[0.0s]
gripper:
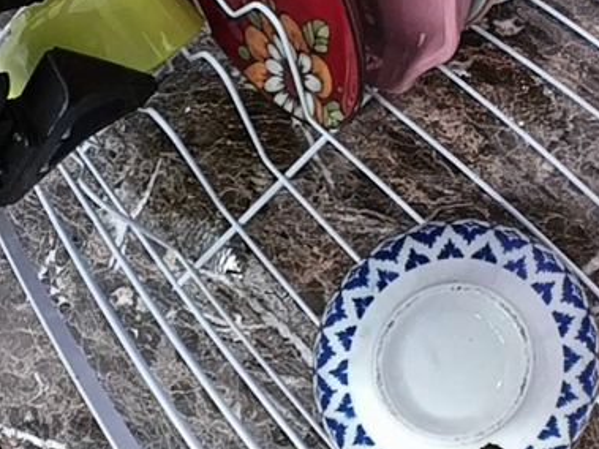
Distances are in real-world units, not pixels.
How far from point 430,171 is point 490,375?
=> 12.5 cm
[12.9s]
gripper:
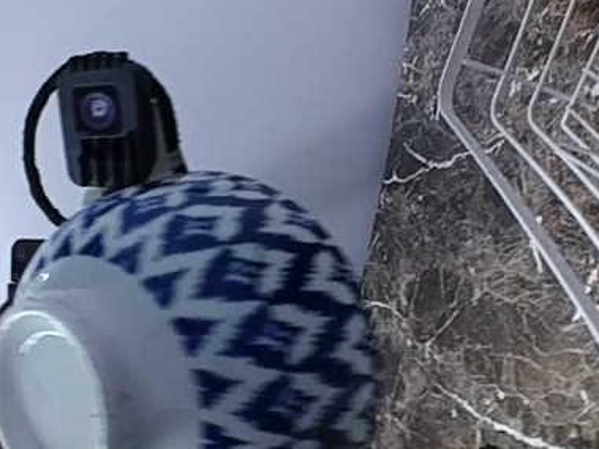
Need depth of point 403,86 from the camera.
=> 69.4 cm
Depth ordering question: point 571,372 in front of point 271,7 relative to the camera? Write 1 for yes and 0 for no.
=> 1
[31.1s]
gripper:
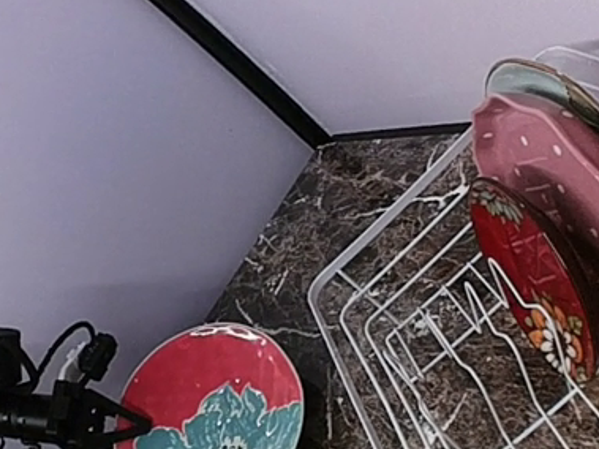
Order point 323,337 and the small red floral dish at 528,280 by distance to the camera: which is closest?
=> The small red floral dish at 528,280
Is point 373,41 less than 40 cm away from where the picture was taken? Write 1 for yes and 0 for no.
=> 0
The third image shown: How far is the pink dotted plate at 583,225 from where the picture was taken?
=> 31.0 cm
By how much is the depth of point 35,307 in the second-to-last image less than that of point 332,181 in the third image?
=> 69.2 cm
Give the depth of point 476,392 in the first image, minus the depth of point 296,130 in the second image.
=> -59.5 cm
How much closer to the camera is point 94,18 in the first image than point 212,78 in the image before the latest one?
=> 50.5 cm
